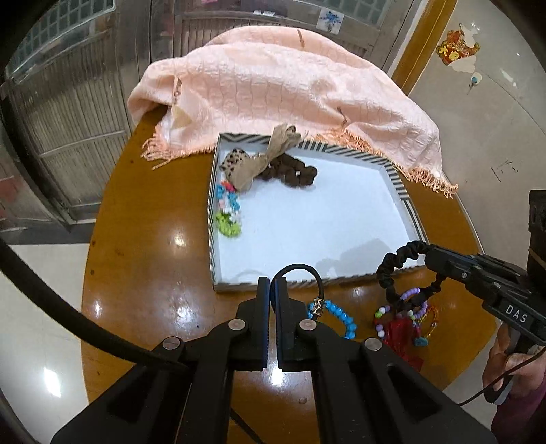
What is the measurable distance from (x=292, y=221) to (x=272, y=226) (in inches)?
1.15

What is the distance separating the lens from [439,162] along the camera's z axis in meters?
0.474

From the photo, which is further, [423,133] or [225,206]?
[423,133]

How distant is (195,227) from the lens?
0.248 metres

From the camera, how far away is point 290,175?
0.291 meters

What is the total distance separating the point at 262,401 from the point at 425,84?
972 millimetres

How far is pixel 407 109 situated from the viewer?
350mm

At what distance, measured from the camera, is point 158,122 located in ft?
1.099

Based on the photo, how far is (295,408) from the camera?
0.166 m

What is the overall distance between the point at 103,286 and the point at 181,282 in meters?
0.105

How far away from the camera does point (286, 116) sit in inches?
15.19

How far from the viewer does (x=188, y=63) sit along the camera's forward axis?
25.7cm

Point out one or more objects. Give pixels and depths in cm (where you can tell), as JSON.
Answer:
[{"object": "blue bead bracelet", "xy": [340, 314]}, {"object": "beige fabric tie", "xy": [270, 154]}, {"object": "black scrunchie", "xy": [396, 270]}, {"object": "red pouch", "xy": [403, 338], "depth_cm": 20.2}, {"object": "pink fringed cloth", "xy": [273, 89], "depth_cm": 31.7}, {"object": "gold charm", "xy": [317, 307]}]

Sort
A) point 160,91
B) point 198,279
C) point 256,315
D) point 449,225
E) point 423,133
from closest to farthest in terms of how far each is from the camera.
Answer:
1. point 256,315
2. point 198,279
3. point 160,91
4. point 423,133
5. point 449,225

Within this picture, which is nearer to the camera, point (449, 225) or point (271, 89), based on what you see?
point (271, 89)

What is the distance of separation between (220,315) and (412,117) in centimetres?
52.3

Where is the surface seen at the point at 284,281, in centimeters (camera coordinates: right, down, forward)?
(0.6, 2.9, 11.3)

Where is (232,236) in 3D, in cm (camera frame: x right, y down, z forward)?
(-4.9, 0.9, 24.8)
